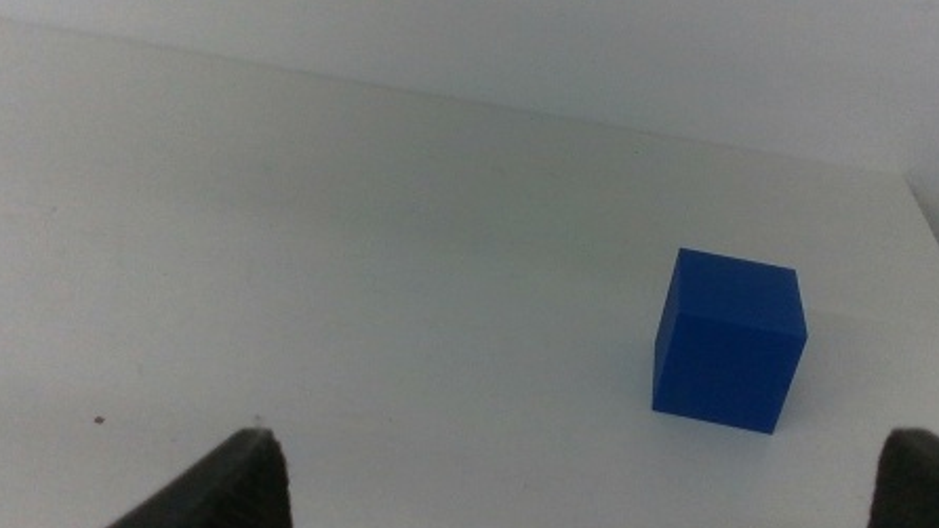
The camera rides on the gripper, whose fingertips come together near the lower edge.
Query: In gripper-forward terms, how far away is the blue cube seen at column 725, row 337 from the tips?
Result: 23 cm
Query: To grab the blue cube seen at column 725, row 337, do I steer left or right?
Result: Right
